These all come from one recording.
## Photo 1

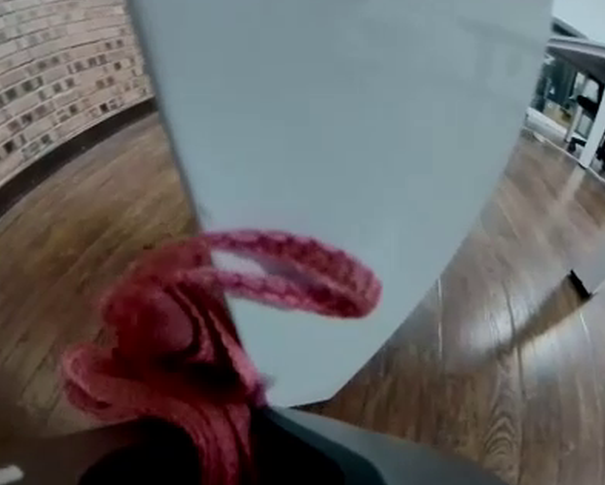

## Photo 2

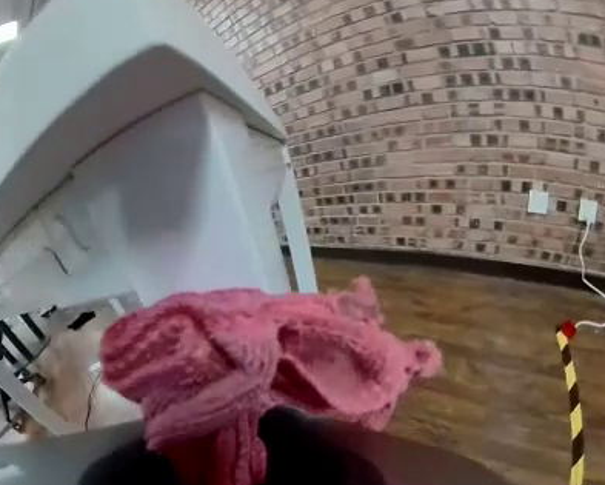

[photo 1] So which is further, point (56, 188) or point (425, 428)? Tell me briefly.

I think point (56, 188).

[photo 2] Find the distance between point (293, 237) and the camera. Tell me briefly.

Approximately 0.592m.

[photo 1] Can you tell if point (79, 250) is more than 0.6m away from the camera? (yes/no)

No.

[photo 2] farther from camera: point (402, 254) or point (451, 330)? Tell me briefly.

It's point (402, 254).

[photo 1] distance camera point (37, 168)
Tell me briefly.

The camera is 0.549m from point (37, 168).

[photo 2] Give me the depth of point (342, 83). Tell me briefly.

It's 1.062m away.

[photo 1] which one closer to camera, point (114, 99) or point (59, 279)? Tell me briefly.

Should be point (59, 279).

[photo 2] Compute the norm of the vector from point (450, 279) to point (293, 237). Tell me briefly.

Somewhere around 0.933m.

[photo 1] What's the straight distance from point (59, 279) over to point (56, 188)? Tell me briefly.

Best guess: 0.551m.

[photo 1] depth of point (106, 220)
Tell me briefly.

It's about 0.336m away.

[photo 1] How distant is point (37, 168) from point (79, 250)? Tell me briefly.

About 0.767m apart.

